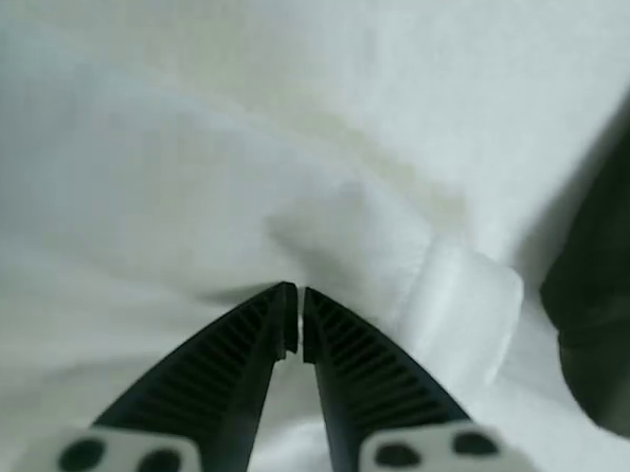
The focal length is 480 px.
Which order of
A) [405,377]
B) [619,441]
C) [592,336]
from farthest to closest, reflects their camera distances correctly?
[619,441] > [592,336] > [405,377]

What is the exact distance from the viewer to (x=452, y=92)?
0.405ft

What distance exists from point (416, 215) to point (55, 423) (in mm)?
123

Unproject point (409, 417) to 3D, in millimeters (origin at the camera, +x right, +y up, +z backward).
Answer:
(17, -32, -85)

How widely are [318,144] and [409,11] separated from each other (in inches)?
1.56

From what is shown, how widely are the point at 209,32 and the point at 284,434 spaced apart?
0.114m

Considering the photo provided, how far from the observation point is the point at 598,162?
0.129 metres

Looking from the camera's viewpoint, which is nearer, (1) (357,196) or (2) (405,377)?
(2) (405,377)

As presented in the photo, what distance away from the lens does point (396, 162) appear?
128mm

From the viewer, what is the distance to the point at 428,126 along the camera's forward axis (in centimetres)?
12.6

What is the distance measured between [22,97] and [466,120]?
0.113m

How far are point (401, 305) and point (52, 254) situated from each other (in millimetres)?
97

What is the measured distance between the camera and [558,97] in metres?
0.124

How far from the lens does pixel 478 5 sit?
4.66 inches

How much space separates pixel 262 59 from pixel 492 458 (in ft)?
0.328

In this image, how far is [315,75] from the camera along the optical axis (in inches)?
4.78

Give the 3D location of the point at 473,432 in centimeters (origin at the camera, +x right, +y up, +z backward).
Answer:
(2.6, -3.2, -7.8)

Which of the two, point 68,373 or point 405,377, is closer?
point 405,377

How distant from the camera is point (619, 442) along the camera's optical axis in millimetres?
154

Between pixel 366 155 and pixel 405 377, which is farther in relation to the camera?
pixel 366 155

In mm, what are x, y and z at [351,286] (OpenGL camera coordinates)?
(10, -14, -132)

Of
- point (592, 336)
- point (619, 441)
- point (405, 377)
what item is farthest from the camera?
point (619, 441)

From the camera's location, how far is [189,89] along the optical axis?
121 mm
